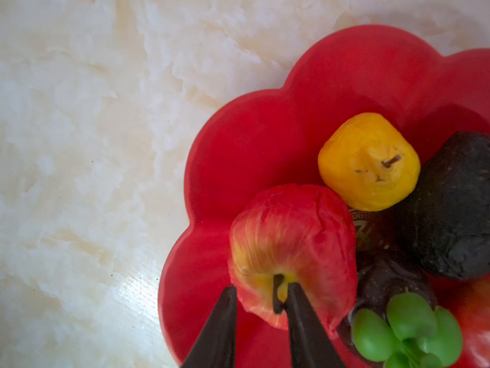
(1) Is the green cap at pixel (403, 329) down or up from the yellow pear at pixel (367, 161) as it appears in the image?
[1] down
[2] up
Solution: [1] down
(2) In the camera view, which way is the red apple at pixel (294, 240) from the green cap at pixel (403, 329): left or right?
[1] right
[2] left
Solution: [2] left
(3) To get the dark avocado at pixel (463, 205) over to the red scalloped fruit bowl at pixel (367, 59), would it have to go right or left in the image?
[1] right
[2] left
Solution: [2] left
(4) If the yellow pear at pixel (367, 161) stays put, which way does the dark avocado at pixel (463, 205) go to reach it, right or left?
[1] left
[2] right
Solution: [1] left
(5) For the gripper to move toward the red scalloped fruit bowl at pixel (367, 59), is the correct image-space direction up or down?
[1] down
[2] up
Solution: [2] up
